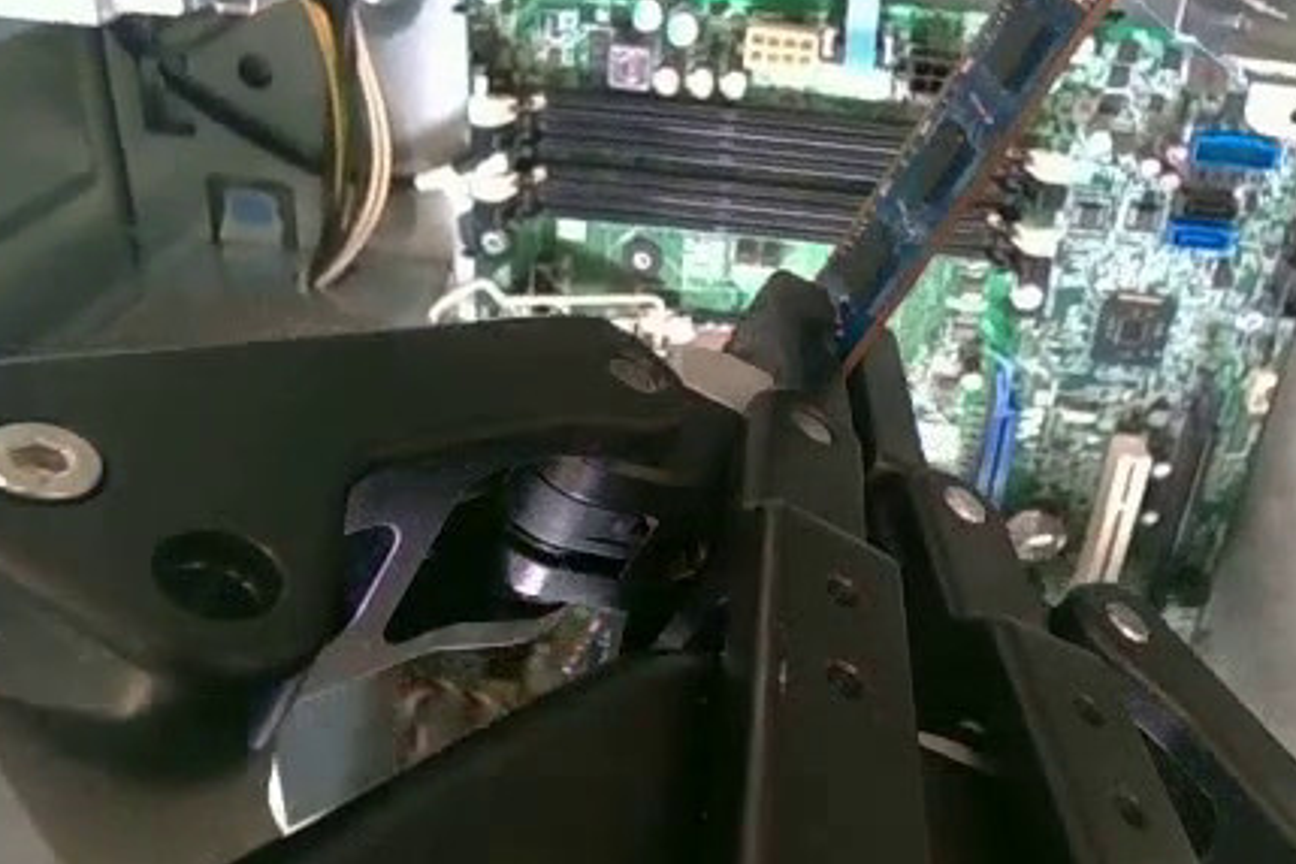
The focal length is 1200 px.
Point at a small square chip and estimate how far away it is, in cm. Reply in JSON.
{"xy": [1131, 330], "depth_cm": 35.4}
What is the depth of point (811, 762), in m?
0.072
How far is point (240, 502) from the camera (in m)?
0.074
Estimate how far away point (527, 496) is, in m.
0.105
